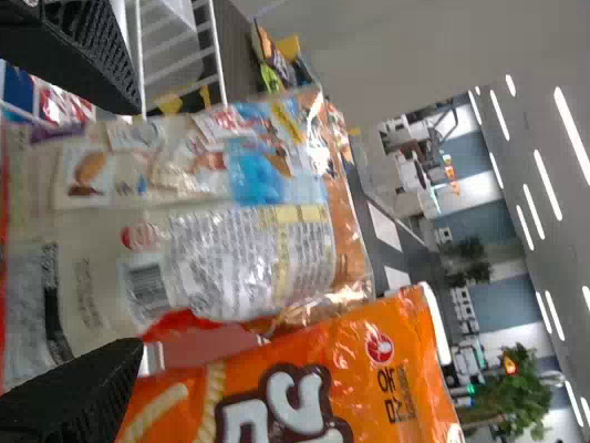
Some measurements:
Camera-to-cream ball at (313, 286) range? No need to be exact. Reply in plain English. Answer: I don't see any cream ball in this image.
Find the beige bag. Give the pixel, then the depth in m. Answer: (223, 249), 0.22 m
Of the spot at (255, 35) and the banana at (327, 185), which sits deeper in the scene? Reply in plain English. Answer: I can't tell, because I don't see any banana.
